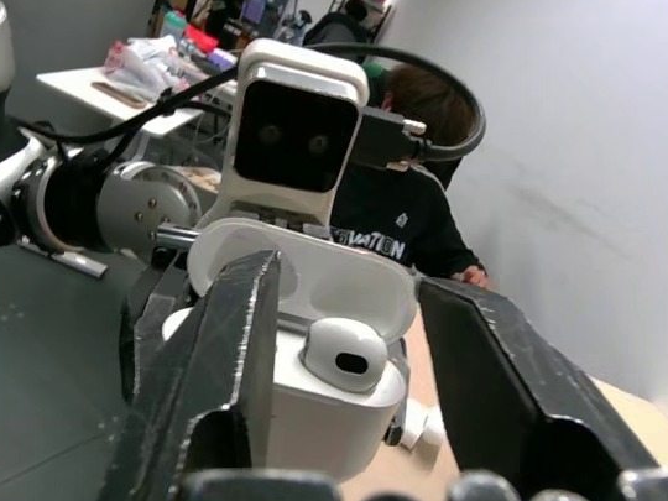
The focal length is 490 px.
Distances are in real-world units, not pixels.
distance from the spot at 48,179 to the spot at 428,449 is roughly 0.367 metres
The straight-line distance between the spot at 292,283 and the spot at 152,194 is 0.146 metres.
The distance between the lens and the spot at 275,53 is 0.161 metres.
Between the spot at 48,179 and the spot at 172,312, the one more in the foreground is the spot at 172,312.
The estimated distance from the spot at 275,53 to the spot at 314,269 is 0.073 metres.
